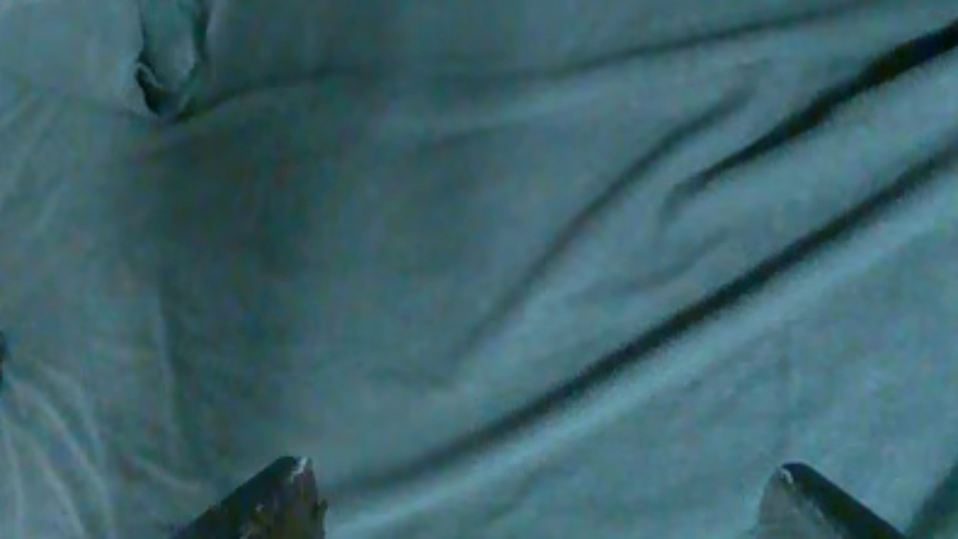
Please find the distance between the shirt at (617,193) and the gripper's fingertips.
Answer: 23.6 centimeters
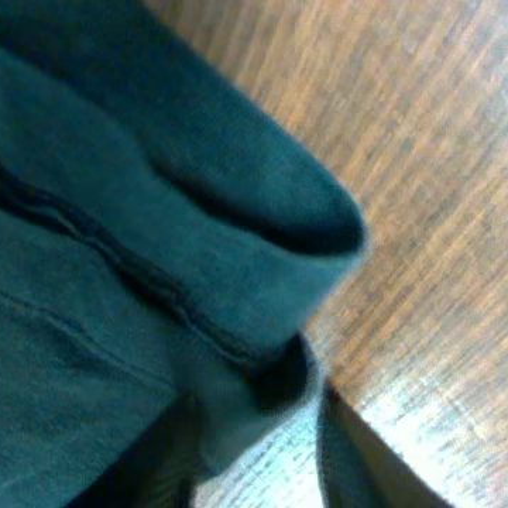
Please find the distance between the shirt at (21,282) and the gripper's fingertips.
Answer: 5.4 centimeters
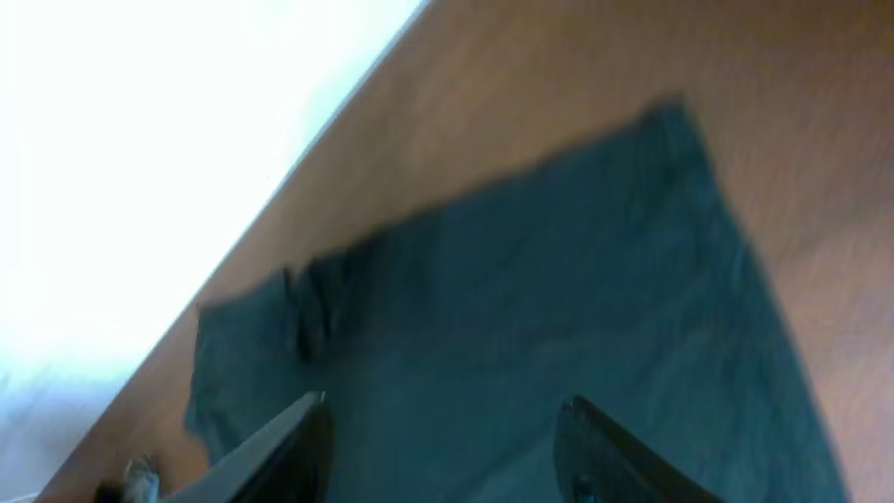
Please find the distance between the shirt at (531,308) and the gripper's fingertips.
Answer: 31.6 centimeters
